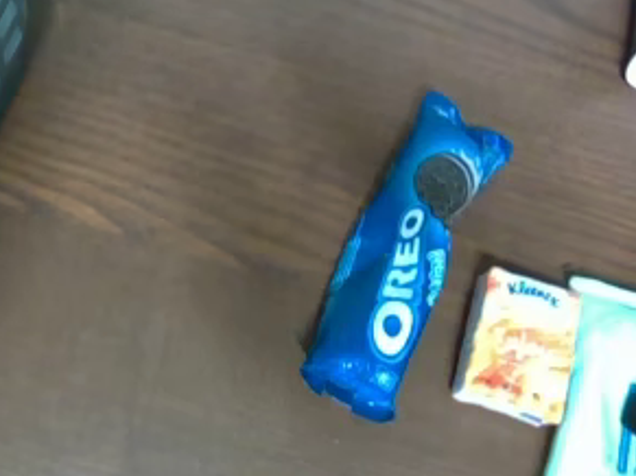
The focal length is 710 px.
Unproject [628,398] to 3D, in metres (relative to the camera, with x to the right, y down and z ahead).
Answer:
(0.155, 0.082, 0.381)

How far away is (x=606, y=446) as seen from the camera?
1.226ft

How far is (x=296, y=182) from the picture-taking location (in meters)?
0.435

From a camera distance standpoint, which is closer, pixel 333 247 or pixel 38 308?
pixel 38 308

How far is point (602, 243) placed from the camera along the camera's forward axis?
0.451 meters

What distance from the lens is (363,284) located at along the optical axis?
15.58 inches

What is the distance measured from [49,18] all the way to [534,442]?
38.8 centimetres

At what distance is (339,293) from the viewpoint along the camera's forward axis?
0.400 m

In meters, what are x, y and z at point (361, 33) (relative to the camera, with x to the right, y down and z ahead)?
(0.026, -0.130, 0.477)

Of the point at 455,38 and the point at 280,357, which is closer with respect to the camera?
the point at 280,357

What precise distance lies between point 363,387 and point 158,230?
14.8cm

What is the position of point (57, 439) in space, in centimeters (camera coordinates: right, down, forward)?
(-14.0, 10.9, 36.1)

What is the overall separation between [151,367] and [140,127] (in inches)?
5.85

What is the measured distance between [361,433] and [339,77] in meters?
0.220

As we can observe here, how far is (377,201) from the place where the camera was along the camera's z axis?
41.8cm

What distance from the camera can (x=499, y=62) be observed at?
1.590ft

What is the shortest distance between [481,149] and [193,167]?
167mm

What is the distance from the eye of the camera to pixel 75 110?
1.404ft

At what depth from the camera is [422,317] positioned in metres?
0.390

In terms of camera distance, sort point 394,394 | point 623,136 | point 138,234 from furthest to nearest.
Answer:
point 623,136, point 138,234, point 394,394

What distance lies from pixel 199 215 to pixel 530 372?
0.199m

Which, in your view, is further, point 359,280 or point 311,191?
point 311,191

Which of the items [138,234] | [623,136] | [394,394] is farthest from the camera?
[623,136]
